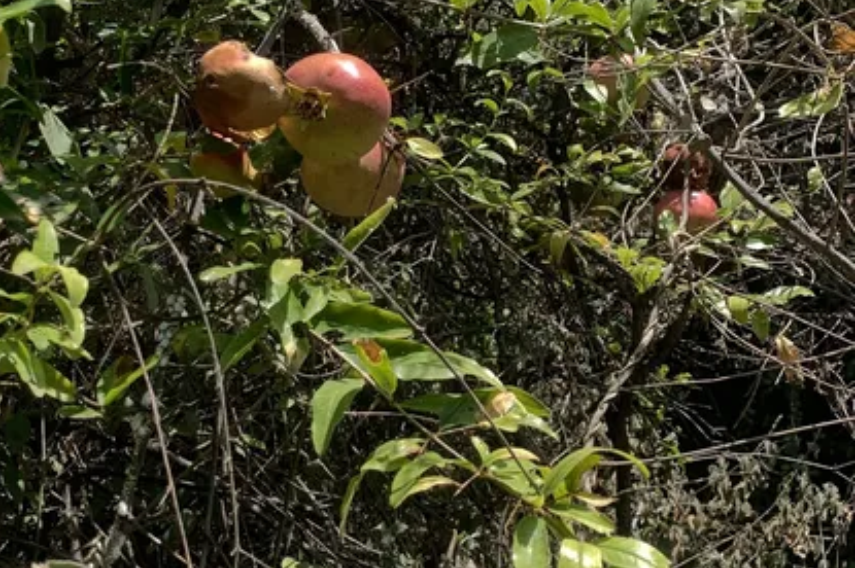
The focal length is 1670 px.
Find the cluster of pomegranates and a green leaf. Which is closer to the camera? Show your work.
Cluster of pomegranates: at (305, 118), depth ≈ 120.5 cm
Green leaf: at (530, 566), depth ≈ 92.5 cm
Compare the depths: 92.5 < 120.5
Closer to the camera: green leaf
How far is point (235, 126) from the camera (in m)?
1.194
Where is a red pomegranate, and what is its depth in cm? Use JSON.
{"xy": [334, 108], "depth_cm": 119.5}
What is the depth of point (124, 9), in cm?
132.3
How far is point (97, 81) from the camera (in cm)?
134.5
